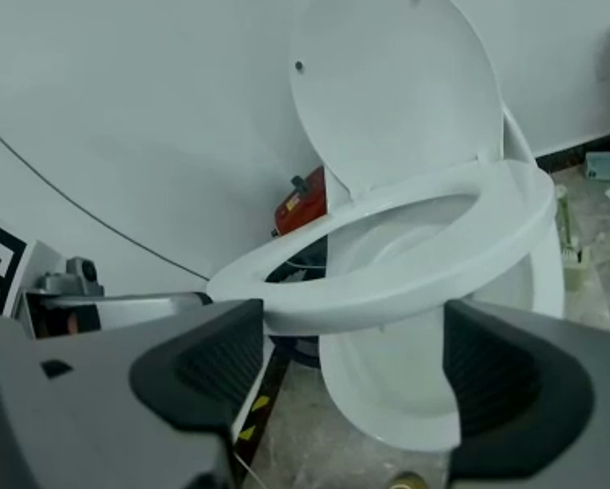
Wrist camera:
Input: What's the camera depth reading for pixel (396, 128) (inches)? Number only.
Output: 15.1
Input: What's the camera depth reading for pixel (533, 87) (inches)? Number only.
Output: 16.0
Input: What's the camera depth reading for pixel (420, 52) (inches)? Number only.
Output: 10.7
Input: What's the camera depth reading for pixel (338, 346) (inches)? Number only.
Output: 16.4
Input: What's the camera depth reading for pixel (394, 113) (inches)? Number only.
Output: 14.5
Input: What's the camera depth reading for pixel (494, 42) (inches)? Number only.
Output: 14.5
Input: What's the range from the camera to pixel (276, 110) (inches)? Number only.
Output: 32.9
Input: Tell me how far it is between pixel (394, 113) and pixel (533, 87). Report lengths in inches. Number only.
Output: 20.7
